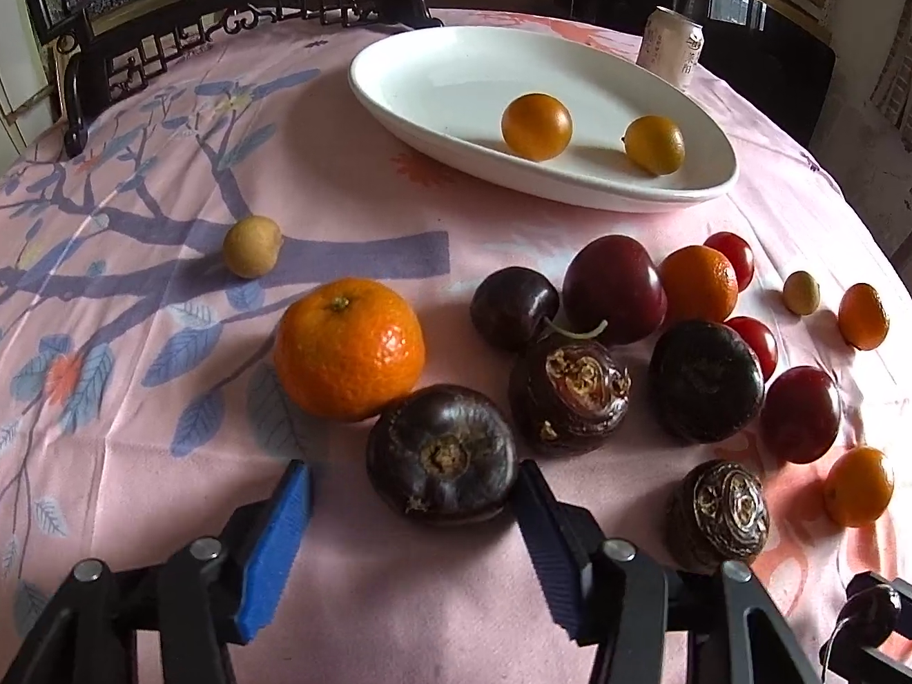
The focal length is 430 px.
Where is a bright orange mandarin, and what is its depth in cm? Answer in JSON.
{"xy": [347, 352], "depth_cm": 11.2}
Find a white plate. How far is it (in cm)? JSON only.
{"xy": [443, 87], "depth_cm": 25.7}
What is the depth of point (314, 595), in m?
0.105
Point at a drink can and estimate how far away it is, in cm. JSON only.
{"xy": [673, 37], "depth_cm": 27.1}
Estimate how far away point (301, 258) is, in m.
0.172
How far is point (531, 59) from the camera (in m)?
0.284
